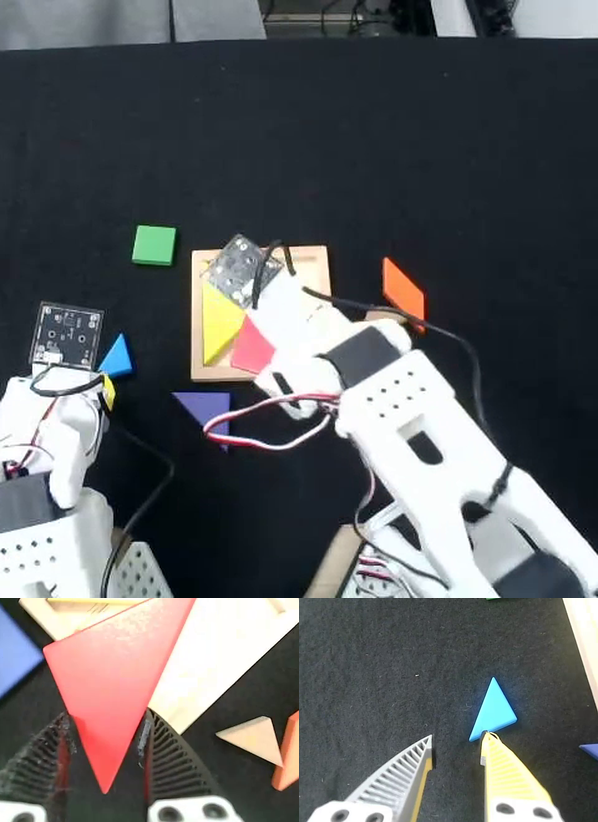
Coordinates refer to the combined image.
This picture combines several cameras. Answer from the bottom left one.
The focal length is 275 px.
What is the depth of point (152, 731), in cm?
11.2
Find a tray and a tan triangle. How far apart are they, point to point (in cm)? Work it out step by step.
Tray: at (228, 614), depth ≈ 17.2 cm
Tan triangle: at (254, 739), depth ≈ 17.6 cm
Offset across the image ≈ 8.1 cm
Depth offset = 17.6 - 17.2 = 0.4 cm
Distance = √(offset across the image² + depth offset²) = √(8.1² + 0.4²) = 8.1 cm
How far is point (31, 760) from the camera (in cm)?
9.5
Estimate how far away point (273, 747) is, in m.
0.177
